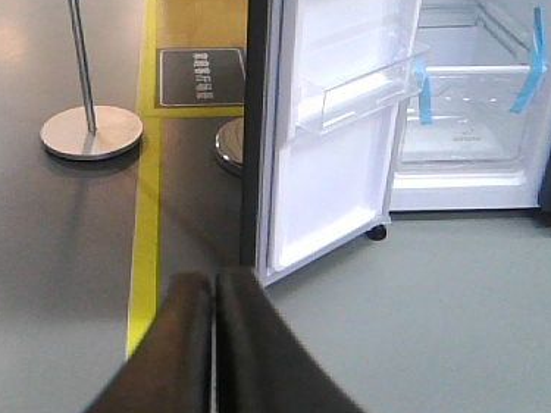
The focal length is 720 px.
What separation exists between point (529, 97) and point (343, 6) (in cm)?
60.9

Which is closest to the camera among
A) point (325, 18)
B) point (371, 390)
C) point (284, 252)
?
point (325, 18)

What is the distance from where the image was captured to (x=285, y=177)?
1.26 metres

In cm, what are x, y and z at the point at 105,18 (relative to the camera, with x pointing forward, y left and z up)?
(264.8, 64.0, 70.7)

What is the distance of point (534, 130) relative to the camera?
162.3 centimetres

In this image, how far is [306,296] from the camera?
4.781ft

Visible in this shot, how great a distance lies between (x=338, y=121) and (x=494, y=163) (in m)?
0.59

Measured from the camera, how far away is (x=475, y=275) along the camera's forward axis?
1533 mm

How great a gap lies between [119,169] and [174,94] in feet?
1.43

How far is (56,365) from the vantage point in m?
1.28

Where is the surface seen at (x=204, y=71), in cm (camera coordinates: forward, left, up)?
(229.7, 22.5, 43.3)

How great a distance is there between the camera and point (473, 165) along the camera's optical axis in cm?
167.8

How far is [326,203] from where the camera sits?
1.41m

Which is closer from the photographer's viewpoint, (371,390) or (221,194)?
(371,390)

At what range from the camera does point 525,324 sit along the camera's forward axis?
4.684 feet

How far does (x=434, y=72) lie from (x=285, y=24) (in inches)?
21.34

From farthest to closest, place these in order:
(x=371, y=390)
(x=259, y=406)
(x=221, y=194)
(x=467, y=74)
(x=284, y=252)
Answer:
(x=221, y=194) > (x=467, y=74) > (x=284, y=252) > (x=371, y=390) > (x=259, y=406)

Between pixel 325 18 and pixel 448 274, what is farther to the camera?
pixel 448 274

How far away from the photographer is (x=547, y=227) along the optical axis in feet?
5.51

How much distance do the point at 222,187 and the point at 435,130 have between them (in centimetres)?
50.9

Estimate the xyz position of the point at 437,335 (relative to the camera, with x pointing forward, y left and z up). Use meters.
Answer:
(1.389, -0.291, -0.232)

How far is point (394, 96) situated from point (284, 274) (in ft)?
1.29

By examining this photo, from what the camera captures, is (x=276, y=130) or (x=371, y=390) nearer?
(x=276, y=130)
